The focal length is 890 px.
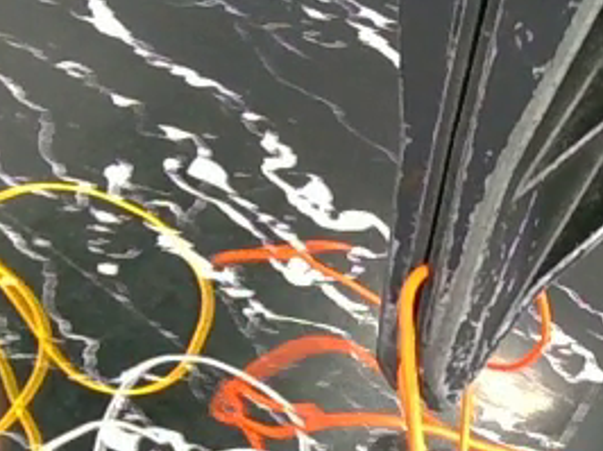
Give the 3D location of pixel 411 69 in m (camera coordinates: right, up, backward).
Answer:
(0.017, 0.024, -0.139)

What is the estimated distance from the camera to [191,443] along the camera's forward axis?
0.45 m

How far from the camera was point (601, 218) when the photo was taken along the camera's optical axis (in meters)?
0.16

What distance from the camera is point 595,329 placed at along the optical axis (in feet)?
1.70

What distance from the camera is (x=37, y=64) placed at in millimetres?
531

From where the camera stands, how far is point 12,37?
536 millimetres

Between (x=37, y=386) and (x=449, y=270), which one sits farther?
(x=37, y=386)

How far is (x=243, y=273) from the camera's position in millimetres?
495

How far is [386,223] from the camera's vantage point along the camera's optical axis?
524mm

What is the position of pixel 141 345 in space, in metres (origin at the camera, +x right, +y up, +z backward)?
(-0.081, -0.063, -0.468)

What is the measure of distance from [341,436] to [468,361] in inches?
12.82

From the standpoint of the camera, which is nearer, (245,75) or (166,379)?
(166,379)

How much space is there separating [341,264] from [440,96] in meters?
0.37

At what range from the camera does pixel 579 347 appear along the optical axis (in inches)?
20.09

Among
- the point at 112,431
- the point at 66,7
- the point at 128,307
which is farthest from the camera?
the point at 66,7

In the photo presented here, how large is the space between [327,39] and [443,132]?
1.466ft

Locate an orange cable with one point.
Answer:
(413, 363)
